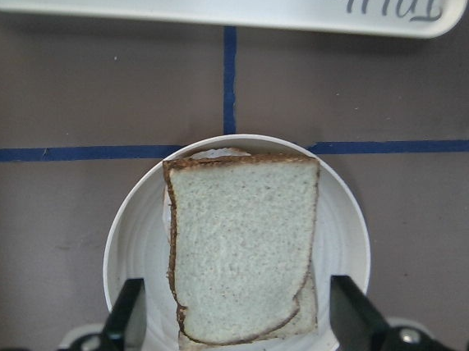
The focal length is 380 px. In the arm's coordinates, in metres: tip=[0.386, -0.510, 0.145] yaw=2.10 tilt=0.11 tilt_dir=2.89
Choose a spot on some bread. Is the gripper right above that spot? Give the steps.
Bread: pixel (239, 245)
Where the gripper would land: (215, 241)
Offset right in the picture ≈ 0.016 m
Offset up in the picture ≈ -0.004 m
Picture right, in the arm's axes = (cos(yaw), sin(yaw)) = (cos(2.10), sin(2.10)) = (-0.505, 0.863)
Picture up, in the arm's axes = (-sin(yaw), cos(yaw)) = (-0.863, -0.505)
Move = offset right × picture right + offset up × picture up = 0.016 × (-0.505, 0.863) + (-0.004) × (-0.863, -0.505) = (-0.005, 0.016) m
Goal = tip + move = (0.386, -0.510) + (-0.005, 0.016) = (0.381, -0.494) m
Distance to move = √((-0.005)² + 0.016²) = 0.017 m
Lined up (within 0.02 m)? 0.017 < 0.02, so yes
